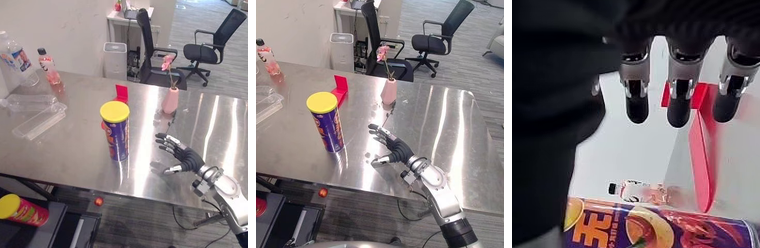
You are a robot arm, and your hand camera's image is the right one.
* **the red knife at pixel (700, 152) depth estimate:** 424mm.
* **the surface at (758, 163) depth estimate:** 249mm.
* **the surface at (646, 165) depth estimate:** 843mm.
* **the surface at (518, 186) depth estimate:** 52mm.
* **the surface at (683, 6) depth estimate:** 79mm.
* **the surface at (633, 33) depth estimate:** 92mm.
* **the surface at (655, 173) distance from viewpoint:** 849mm.
